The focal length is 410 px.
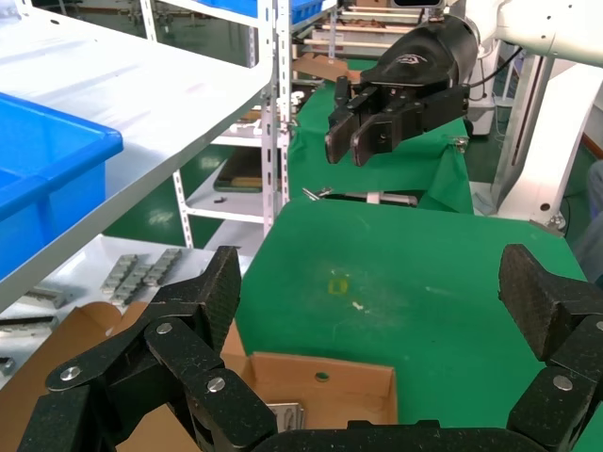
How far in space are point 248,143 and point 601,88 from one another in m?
3.309

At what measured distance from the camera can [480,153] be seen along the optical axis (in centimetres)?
311.7

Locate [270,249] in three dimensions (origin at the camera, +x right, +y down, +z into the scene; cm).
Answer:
(-5.5, 4.3, 77.4)

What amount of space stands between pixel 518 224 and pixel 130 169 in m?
0.752

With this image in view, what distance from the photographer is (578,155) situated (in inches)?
127.65

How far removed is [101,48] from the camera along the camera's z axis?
2.399 ft

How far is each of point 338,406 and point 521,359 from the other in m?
0.272

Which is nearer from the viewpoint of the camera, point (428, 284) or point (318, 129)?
point (428, 284)

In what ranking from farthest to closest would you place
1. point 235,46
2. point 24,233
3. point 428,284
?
point 235,46 → point 428,284 → point 24,233

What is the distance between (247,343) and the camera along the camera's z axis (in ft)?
1.928

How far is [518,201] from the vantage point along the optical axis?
1.884 m

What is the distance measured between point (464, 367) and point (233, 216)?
49.50 inches

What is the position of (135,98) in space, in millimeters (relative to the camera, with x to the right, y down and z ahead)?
(-222, -172, 575)

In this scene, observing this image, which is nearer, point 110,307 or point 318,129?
point 110,307

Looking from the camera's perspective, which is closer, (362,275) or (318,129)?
(362,275)

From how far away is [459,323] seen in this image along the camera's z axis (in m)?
0.607

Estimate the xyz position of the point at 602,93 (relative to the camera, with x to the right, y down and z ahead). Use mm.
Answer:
(2530, -1118, 3213)

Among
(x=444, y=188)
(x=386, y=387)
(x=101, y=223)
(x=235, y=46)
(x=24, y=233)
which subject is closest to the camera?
(x=24, y=233)

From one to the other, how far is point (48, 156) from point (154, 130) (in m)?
0.154

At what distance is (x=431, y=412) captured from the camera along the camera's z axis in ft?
1.600

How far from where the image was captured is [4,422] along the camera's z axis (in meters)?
0.424

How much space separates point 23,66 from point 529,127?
173.8 cm

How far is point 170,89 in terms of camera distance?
61.5cm
